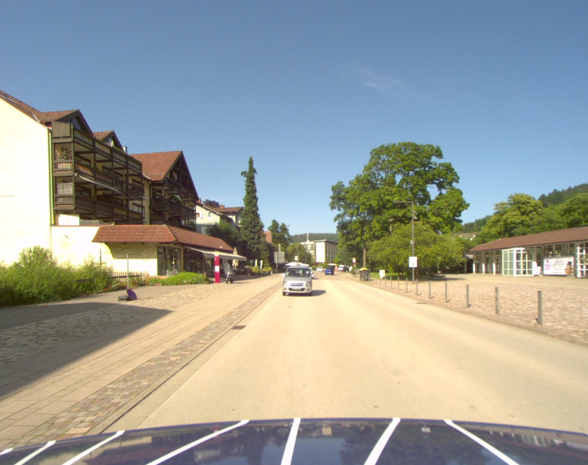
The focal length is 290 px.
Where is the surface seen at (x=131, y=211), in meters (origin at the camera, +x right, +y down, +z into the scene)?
(-16.74, -2.04, 31.03)

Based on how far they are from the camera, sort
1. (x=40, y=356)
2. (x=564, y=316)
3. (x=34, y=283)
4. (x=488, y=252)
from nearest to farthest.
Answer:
(x=40, y=356)
(x=564, y=316)
(x=34, y=283)
(x=488, y=252)

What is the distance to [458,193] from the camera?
4051cm

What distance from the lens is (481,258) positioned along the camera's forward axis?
1704 inches

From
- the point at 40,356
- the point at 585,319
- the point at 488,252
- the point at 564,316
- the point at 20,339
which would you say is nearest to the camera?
the point at 40,356

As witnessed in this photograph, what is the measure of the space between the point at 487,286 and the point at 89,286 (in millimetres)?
24974

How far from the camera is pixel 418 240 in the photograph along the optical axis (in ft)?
88.6

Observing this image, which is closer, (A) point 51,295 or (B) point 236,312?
(B) point 236,312

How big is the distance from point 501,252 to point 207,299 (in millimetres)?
40184

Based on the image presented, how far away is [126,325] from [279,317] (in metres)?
4.61

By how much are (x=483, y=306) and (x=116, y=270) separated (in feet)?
83.3

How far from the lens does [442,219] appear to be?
37.2 metres

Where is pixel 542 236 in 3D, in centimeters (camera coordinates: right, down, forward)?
(2803, 54, 3307)

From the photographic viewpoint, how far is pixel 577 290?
1473 cm

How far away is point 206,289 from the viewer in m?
18.8

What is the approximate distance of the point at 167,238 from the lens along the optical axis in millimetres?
23404

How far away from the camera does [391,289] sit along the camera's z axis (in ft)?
68.1

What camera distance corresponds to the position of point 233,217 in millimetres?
60247

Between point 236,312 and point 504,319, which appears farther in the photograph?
point 236,312

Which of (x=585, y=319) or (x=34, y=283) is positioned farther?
(x=34, y=283)

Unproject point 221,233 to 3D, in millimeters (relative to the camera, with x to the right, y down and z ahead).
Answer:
(-12953, 390, 52755)

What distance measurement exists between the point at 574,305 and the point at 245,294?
14.8 metres

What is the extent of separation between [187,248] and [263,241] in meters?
34.6
